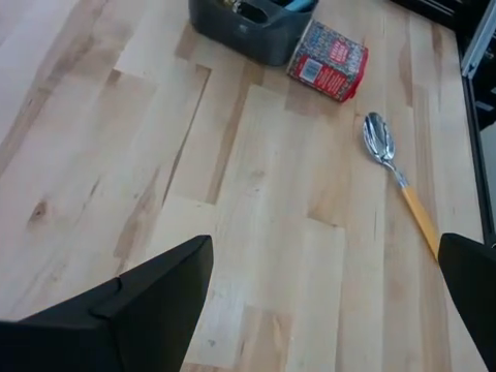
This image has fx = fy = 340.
From the lens, the packet is about 373 mm away.
To grasp the packet, the gripper must open about 82 mm.
